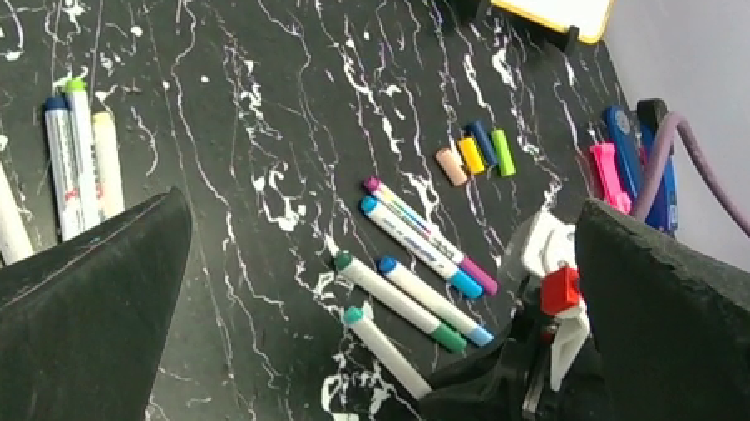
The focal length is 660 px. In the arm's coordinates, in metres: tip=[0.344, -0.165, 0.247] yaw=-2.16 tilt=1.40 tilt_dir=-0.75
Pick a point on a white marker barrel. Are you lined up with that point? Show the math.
White marker barrel: at (55, 112)
Where the gripper would land if lowered vertically: (50, 332)
Offset right in the image ≈ -0.025 m
Offset up in the image ≈ 0.105 m
Image right, in the arm's axes = (cos(yaw), sin(yaw)) = (cos(-2.16), sin(-2.16)) = (-0.556, -0.831)
Image up, in the arm's axes = (-sin(yaw), cos(yaw)) = (0.831, -0.556)
Move = offset right * image right + offset up * image up = -0.025 * (-0.556, -0.831) + 0.105 * (0.831, -0.556) = (0.101, -0.038) m
New position = tip + move = (0.344, -0.165) + (0.101, -0.038) = (0.445, -0.203) m
Distance to move = sqrt(0.101^2 + (-0.038)^2) = 0.108 m
Lined up (within 0.02 m)? 0.108 >= 0.02, so no
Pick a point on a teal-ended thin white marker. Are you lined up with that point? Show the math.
Teal-ended thin white marker: at (355, 320)
Where the gripper would land if lowered vertically: (50, 332)
Offset right in the image ≈ 0.179 m
Offset up in the image ≈ 0.029 m
Image right, in the arm's axes = (cos(yaw), sin(yaw)) = (cos(-2.16), sin(-2.16)) = (-0.556, -0.831)
Image up, in the arm's axes = (-sin(yaw), cos(yaw)) = (0.831, -0.556)
Move = offset right * image right + offset up * image up = 0.179 * (-0.556, -0.831) + 0.029 * (0.831, -0.556) = (-0.075, -0.165) m
New position = tip + move = (0.344, -0.165) + (-0.075, -0.165) = (0.269, -0.330) m
Distance to move = sqrt((-0.075)^2 + (-0.165)^2) = 0.181 m
Lined up (within 0.02 m)? 0.181 >= 0.02, so no
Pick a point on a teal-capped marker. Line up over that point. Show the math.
Teal-capped marker: at (348, 265)
Where the gripper would land if lowered vertically: (50, 332)
Offset right in the image ≈ 0.168 m
Offset up in the image ≈ 0.062 m
Image right, in the arm's axes = (cos(yaw), sin(yaw)) = (cos(-2.16), sin(-2.16)) = (-0.556, -0.831)
Image up, in the arm's axes = (-sin(yaw), cos(yaw)) = (0.831, -0.556)
Move = offset right * image right + offset up * image up = 0.168 * (-0.556, -0.831) + 0.062 * (0.831, -0.556) = (-0.042, -0.174) m
New position = tip + move = (0.344, -0.165) + (-0.042, -0.174) = (0.302, -0.339) m
Distance to move = sqrt((-0.042)^2 + (-0.174)^2) = 0.179 m
Lined up before the move (within 0.02 m)? 0.179 >= 0.02, so no
